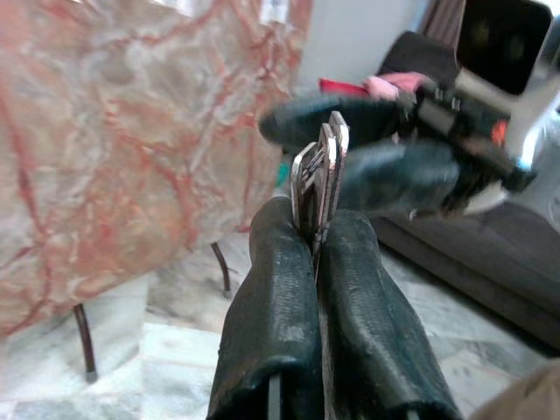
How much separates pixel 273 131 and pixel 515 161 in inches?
4.09

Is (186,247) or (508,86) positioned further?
(186,247)

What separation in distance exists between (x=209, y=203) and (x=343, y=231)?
3.009 feet

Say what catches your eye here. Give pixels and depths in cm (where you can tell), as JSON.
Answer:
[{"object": "dark sofa", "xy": [490, 254]}, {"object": "small metal key", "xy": [319, 171], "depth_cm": 7.6}]

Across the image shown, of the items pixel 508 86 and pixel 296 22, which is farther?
pixel 296 22

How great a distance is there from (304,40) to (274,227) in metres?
1.05

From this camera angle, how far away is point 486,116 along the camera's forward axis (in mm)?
161

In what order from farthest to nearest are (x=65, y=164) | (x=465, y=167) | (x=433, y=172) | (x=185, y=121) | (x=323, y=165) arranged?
(x=185, y=121) → (x=65, y=164) → (x=465, y=167) → (x=433, y=172) → (x=323, y=165)

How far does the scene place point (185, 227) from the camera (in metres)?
0.93

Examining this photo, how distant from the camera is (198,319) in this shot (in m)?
1.07

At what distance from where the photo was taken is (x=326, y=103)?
157mm

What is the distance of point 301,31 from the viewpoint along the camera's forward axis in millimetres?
977

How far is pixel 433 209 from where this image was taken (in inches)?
6.07

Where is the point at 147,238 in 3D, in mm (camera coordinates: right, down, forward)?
(-327, 69, 841)

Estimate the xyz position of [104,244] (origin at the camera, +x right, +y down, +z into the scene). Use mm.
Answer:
(-385, 75, 752)

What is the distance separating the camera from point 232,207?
1.06 m

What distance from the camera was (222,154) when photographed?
93.4cm

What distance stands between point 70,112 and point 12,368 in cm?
68.1
